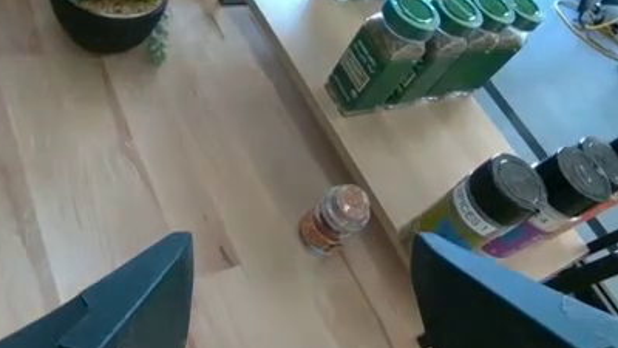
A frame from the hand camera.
Operator: How far is the spice jar at (336, 218) displaced sideways from the gripper fingers? Use m. Positive means right.
Robot: 0.048
Operator: remaining fingertip advance to the spice jar at (336, 218)? Use m.
Robot: 0.241
